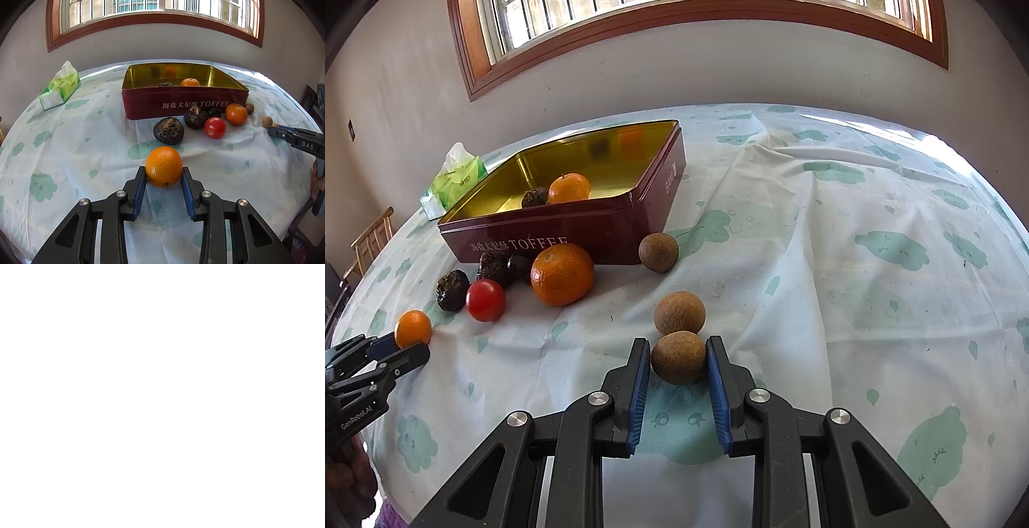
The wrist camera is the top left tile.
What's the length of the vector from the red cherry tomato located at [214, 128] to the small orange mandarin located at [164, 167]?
9.0 cm
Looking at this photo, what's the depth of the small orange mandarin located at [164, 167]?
10.1 cm
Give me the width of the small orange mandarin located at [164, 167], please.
3.3 cm
